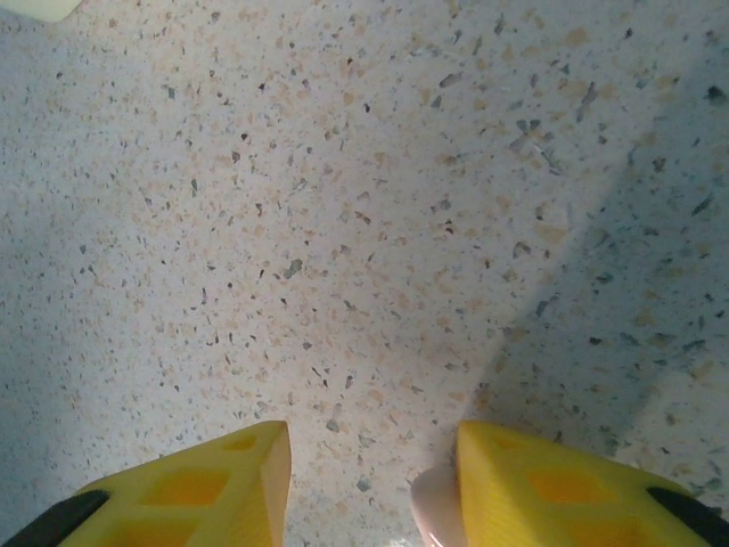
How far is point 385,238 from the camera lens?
10.8cm

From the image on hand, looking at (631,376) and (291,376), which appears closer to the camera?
(631,376)

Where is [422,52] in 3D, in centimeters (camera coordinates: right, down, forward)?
(1.3, -5.0, 9.9)

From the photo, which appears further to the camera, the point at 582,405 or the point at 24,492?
the point at 24,492

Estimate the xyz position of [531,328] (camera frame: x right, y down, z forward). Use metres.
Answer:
(0.034, 0.011, 0.093)

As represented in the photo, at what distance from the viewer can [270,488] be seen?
3.05 inches

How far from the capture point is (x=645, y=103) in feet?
0.260

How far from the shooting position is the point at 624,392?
3.34 inches

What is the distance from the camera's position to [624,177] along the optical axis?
82 millimetres

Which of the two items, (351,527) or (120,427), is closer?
(351,527)

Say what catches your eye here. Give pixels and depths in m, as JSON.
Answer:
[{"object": "pale pink earbud", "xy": [436, 515], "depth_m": 0.101}]

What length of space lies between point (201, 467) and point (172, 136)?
11.2 centimetres

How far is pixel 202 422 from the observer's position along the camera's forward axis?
15.0 cm

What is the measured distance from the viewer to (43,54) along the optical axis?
0.180 metres

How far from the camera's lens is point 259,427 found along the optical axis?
86 mm

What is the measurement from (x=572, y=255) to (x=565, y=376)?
0.081 feet

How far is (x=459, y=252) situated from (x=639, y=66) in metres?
0.047

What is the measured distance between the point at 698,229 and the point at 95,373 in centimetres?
20.5
